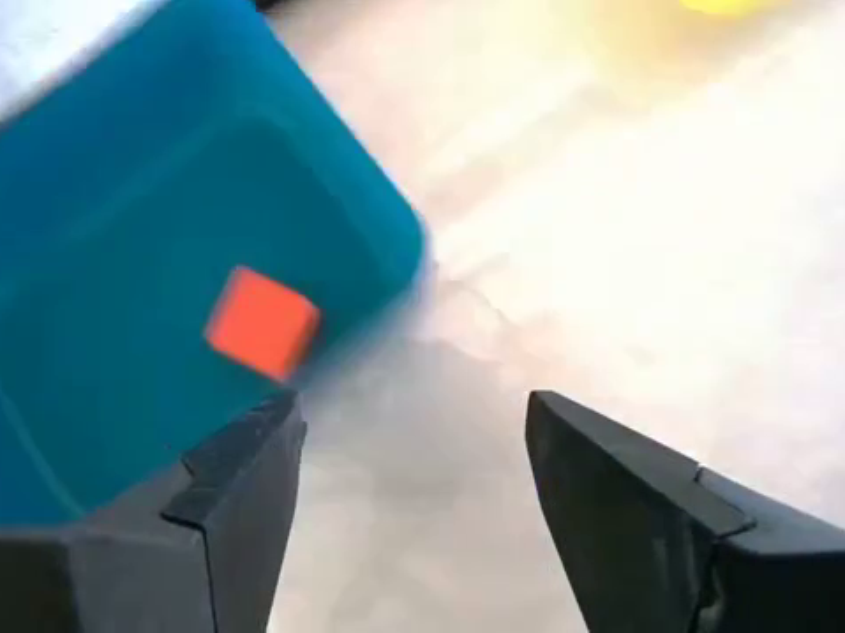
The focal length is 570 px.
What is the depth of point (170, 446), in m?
0.233
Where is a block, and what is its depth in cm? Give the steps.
Pixel: (260, 323)
Edges: (220, 303), (310, 348)
Size in pixels = sqrt((310 - 220)^2 + (348 - 303)^2) = 101 px
True size ≈ 3.8 cm
Distance from the camera = focal length * true size / size in pixels = 570 * 3.8 / 101 = 21.4 cm
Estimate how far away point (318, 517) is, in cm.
22.6
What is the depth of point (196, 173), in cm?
24.1
